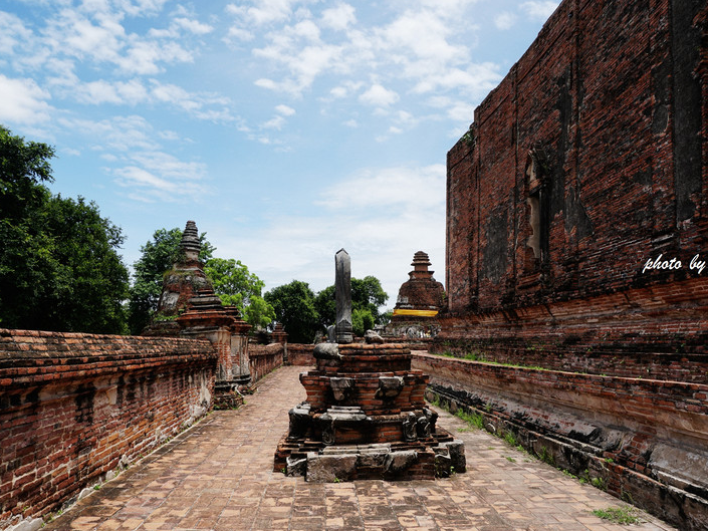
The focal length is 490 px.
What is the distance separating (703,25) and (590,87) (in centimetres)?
270

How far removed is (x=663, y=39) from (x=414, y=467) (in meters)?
6.39

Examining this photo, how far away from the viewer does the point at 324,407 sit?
5926mm

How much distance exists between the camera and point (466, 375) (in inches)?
395

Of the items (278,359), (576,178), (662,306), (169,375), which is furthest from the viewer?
(278,359)

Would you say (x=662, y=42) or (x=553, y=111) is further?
(x=553, y=111)

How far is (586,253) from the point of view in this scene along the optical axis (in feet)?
26.7

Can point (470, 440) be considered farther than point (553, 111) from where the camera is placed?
No

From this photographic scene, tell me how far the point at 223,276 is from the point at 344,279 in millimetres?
26141

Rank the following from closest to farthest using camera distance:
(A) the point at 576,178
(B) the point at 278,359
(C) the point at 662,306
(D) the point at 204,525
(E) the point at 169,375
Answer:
(D) the point at 204,525
(C) the point at 662,306
(E) the point at 169,375
(A) the point at 576,178
(B) the point at 278,359

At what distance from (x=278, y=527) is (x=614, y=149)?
7.13 meters

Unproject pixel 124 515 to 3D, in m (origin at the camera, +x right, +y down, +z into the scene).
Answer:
(-1.93, 2.10, 4.13)

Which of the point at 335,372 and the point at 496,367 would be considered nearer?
the point at 335,372

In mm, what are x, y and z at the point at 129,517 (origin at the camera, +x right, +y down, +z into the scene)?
(-1867, 2093, 4079)

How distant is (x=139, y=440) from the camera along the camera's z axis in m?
6.01

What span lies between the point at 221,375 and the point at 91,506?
6642mm

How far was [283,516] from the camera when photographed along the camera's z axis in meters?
4.21

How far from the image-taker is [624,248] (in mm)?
7160

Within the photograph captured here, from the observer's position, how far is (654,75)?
674 cm

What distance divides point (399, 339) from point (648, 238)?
371 cm

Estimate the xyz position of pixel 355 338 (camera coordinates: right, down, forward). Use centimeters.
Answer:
(2, 115, 768)

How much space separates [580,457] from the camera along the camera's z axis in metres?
5.49

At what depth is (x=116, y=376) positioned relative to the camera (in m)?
5.27
